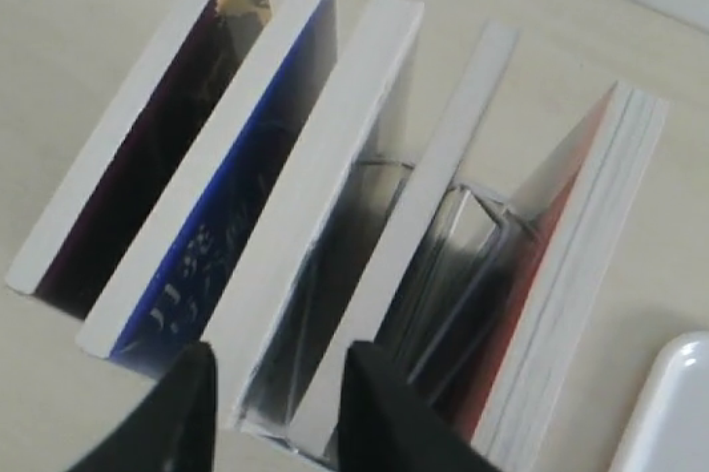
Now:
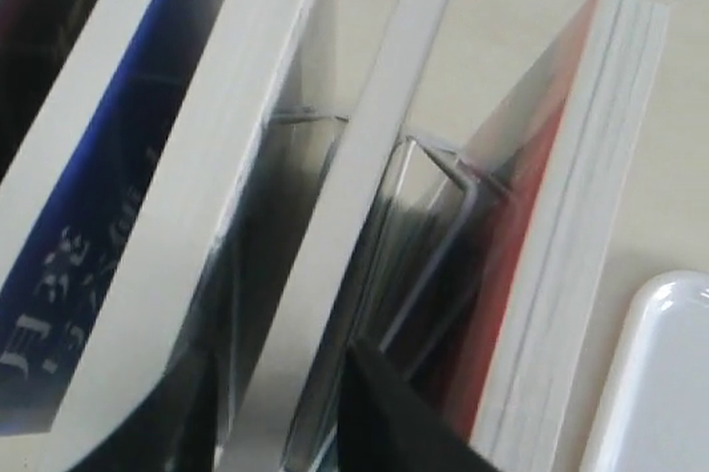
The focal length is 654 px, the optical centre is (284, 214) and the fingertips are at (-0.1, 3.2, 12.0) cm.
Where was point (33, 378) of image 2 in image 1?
[164, 332]
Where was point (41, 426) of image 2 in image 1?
[161, 374]
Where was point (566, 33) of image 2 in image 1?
[588, 117]
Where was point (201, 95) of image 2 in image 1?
[304, 149]
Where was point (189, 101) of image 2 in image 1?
[295, 152]
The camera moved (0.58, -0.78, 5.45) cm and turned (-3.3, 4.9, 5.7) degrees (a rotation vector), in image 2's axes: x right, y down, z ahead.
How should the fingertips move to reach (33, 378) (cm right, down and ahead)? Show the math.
Same point in image 1: (164, 332)
Lens distortion: small
Without the rotation = (164, 332) rotated by (3.3, -4.9, -5.7) degrees = (117, 310)
Disparity in x = 117 - 33 = 84 px
Pixels from centre = 117 - 284 = -167 px
Depth = (focal length * move right - pixels from centre * move ahead) / disparity = (654 * 0.58 - (-167) * 5.45) / 84 = (379.32 - (-910.15)) / 84 = 1289.47 / 84 = 15.4 cm
Right of the camera = (x - centre x) * depth / focal length = (33 - 284) * 15.4 / 654 = -5.9 cm
Down from the camera = (y - centre y) * depth / focal length = (378 - 214) * 15.4 / 654 = 3.9 cm
Offset = (right, down, depth) - fingertips = (-5.9, 3.9, 15.4) - (-0.1, 3.2, 12.0) = (-5.8, 0.7, 3.4) cm
Between the fingers? no
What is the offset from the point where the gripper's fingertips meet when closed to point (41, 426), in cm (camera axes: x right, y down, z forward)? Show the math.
Same point in image 1: (161, 374)
Lens distortion: small
Without the rotation = (161, 374) rotated by (3.3, -4.9, -5.7) degrees = (119, 351)
Disparity in x = 119 - 41 = 78 px
Pixels from centre = 119 - 284 = -165 px
Depth = (focal length * move right - pixels from centre * move ahead) / disparity = (654 * 0.58 - (-165) * 5.45) / 78 = (379.32 - (-899.25)) / 78 = 1278.57 / 78 = 16.4 cm
Right of the camera = (x - centre x) * depth / focal length = (41 - 284) * 16.4 / 654 = -6.1 cm
Down from the camera = (y - centre y) * depth / focal length = (426 - 214) * 16.4 / 654 = 5.3 cm
Offset = (right, down, depth) - fingertips = (-6.1, 5.3, 16.4) - (-0.1, 3.2, 12.0) = (-6.0, 2.1, 4.4) cm
Between the fingers? no
